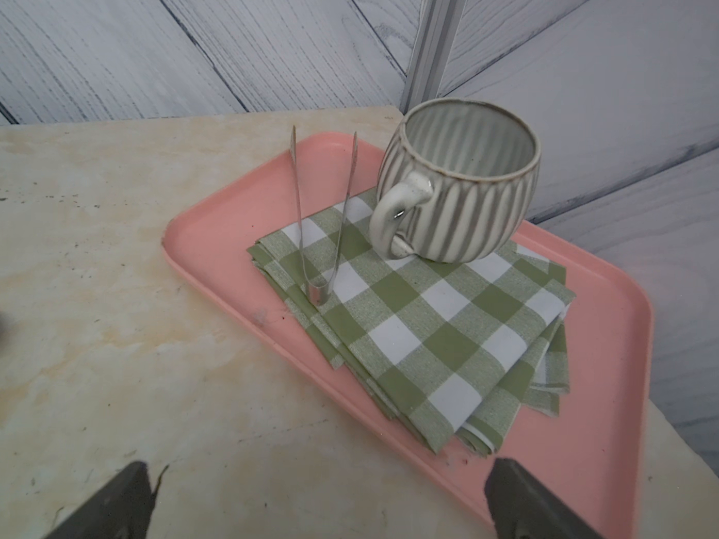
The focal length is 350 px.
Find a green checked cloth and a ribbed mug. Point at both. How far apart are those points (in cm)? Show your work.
Green checked cloth: at (424, 326), depth ~ 20.5 cm
Ribbed mug: at (459, 181), depth ~ 19.7 cm
Offset across the image ~ 8.0 cm
Depth offset = 20.5 - 19.7 = 0.8 cm
Total distance = sqrt(offset across the image**2 + depth offset**2) = sqrt(8.0**2 + 0.8**2) = 8.0 cm
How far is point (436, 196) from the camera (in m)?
0.208
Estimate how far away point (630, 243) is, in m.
0.269
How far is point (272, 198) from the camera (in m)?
0.287
